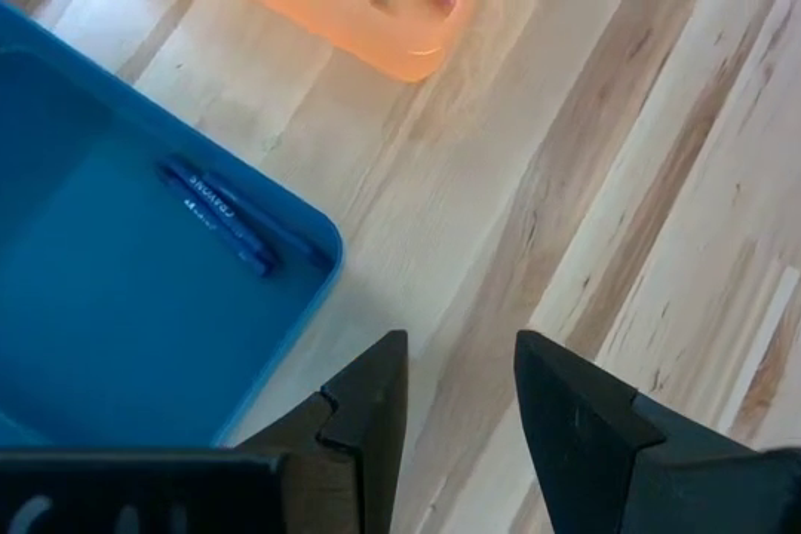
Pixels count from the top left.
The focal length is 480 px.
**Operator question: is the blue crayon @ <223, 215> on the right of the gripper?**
No

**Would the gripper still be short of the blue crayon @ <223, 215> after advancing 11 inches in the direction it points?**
No

